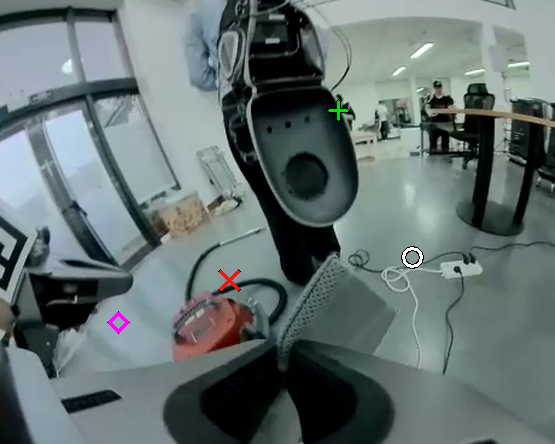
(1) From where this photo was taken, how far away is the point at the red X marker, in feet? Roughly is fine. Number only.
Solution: 4
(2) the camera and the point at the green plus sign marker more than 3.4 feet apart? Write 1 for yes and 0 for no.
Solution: 0
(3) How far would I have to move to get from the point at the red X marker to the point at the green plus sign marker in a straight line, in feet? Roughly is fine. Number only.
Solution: 4
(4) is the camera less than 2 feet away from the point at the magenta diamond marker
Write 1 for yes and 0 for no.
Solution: 0
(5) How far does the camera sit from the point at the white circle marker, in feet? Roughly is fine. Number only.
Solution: 3
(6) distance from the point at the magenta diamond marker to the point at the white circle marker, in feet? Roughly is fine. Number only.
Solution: 8
